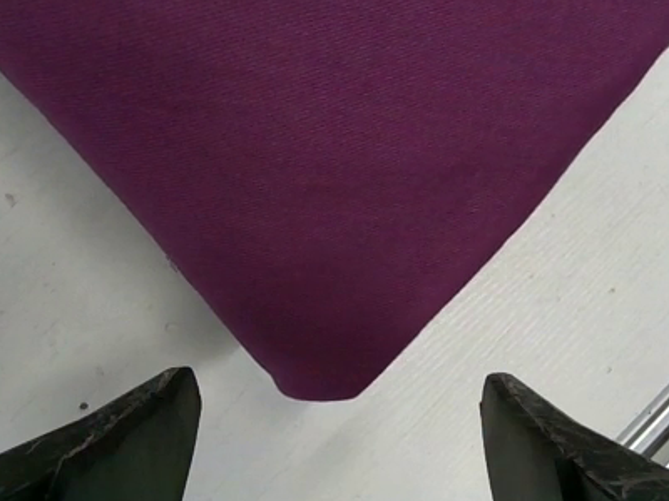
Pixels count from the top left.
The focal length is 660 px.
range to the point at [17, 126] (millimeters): 170
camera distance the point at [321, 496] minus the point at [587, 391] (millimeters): -40
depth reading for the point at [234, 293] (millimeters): 178
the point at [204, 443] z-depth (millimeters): 212
